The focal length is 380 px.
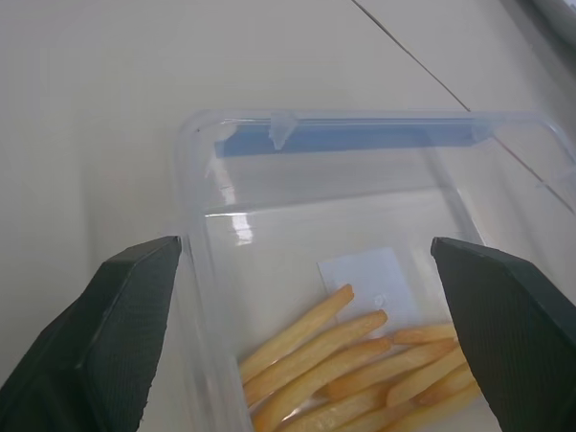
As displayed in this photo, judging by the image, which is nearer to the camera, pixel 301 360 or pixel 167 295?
pixel 167 295

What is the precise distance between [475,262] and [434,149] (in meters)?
0.17

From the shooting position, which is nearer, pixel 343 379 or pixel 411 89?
pixel 343 379

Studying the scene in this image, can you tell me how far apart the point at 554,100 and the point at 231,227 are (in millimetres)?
285

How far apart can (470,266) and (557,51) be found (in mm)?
348

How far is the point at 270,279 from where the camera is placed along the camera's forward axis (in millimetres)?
163

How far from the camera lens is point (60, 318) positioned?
0.06m

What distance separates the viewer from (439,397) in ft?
0.53

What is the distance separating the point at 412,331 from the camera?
17.0cm

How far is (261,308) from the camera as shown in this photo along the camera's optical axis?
0.512ft

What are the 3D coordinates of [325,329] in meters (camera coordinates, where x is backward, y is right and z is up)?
(-0.160, 0.016, -0.048)

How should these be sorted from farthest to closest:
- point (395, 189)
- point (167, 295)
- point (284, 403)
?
1. point (395, 189)
2. point (284, 403)
3. point (167, 295)

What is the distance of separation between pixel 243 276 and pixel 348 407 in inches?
2.62

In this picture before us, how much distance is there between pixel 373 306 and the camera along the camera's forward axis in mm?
171

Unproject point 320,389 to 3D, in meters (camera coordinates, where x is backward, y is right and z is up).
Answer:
(-0.149, 0.013, -0.069)

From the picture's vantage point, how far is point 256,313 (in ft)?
0.51

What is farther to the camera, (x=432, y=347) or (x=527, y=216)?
(x=527, y=216)

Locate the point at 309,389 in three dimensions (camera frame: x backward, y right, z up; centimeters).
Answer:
(-14.3, 0.8, -6.6)

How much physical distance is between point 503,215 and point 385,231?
0.09m

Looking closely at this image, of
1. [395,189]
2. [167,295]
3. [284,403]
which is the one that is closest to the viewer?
[167,295]

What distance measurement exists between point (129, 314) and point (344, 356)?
0.11 m

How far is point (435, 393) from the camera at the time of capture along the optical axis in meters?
0.16

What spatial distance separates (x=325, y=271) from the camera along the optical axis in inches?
6.80
